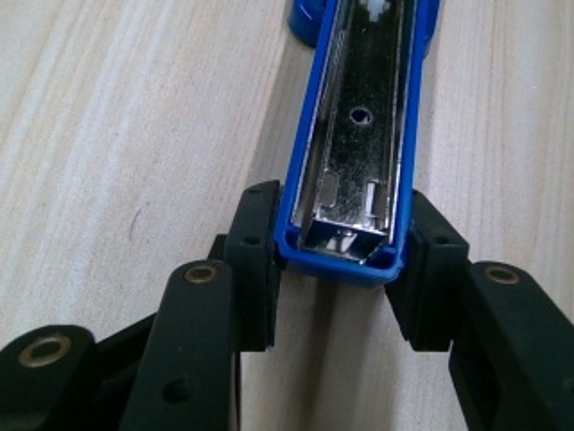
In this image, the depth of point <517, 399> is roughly 0.05 m.
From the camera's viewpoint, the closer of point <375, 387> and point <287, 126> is point <375, 387>.
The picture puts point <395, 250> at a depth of 0.08 m.
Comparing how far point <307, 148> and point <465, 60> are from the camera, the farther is point <465, 60>.
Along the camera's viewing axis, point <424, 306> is 0.08 m out.
